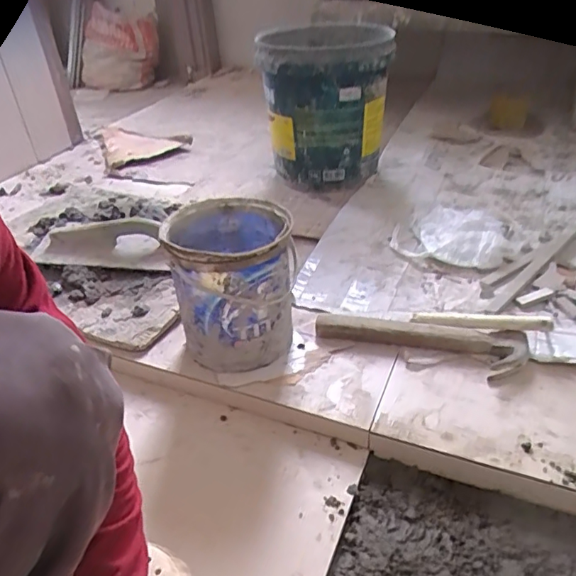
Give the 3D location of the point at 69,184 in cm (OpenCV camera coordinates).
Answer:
(-56.5, -26.9, 132.3)

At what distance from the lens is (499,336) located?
719 millimetres

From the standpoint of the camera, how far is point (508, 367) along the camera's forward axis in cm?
68.3

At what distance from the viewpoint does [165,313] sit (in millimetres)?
836

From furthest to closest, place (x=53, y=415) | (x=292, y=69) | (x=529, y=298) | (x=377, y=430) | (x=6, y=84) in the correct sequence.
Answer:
(x=6, y=84) > (x=292, y=69) > (x=529, y=298) > (x=377, y=430) > (x=53, y=415)

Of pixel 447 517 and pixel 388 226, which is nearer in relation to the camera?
pixel 447 517

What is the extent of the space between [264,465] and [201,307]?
219 millimetres

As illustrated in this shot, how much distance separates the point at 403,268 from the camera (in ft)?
2.91

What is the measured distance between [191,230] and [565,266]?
2.076 ft

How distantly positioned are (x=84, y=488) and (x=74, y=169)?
4.325 feet

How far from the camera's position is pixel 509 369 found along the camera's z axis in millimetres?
682

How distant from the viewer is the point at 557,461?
574 mm

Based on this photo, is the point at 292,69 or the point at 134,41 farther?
the point at 134,41

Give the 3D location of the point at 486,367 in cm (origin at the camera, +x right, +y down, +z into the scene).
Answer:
(27.1, 10.8, 69.6)

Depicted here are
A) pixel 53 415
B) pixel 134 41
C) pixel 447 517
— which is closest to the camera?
pixel 53 415

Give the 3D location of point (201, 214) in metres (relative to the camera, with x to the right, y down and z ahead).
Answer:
(-0.132, -0.111, 0.775)

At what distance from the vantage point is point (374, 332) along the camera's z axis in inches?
29.65

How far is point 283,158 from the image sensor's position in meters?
1.16

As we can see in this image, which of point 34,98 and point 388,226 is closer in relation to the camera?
point 388,226

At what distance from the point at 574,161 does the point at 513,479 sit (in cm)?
105.7

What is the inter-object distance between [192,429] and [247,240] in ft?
0.98

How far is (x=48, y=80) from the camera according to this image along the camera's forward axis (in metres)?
1.47

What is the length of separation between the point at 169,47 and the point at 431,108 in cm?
125.8
